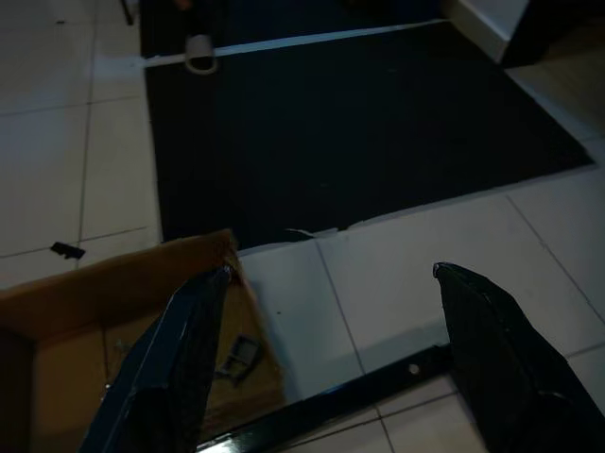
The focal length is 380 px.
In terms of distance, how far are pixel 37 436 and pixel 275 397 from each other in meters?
0.422

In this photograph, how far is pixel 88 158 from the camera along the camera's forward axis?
1.049 meters

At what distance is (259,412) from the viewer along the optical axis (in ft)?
2.120

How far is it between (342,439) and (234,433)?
0.211 m

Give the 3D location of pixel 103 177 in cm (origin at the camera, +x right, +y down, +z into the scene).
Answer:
(-52.6, -12.2, 101.1)

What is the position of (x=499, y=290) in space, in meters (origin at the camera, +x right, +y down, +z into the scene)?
(0.046, 0.016, 0.090)

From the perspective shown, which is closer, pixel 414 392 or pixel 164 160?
pixel 414 392

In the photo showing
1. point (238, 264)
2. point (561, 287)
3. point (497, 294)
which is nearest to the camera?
point (497, 294)

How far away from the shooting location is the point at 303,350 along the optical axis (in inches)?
30.49

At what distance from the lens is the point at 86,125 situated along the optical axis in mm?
1124

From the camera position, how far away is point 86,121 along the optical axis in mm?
1134

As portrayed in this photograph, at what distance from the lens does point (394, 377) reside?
62.2cm

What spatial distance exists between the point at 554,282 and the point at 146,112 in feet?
3.871

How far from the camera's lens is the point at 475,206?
985 millimetres

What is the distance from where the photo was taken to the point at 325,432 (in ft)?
2.287

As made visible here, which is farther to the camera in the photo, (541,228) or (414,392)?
(541,228)

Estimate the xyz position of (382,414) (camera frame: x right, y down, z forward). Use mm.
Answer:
(148, 357, 717)

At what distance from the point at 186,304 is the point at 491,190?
107.3cm

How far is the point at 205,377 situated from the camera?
0.090 m

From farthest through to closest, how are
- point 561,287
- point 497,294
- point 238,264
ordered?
point 561,287 → point 238,264 → point 497,294

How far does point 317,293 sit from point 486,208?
1.634 ft

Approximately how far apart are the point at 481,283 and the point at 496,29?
5.058 ft
